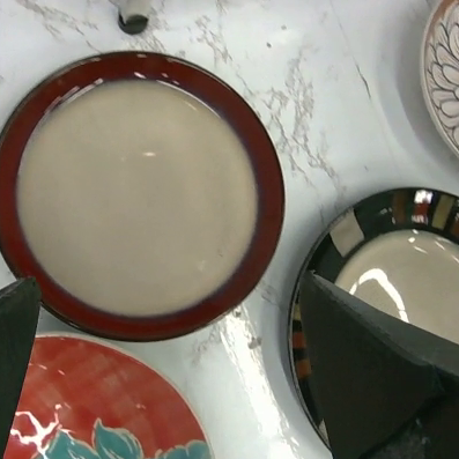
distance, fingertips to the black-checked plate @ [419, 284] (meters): 0.29
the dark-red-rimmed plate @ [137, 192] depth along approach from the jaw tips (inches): 6
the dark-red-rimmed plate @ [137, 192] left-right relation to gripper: left
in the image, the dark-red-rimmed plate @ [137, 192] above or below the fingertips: above
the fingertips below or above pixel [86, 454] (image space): above
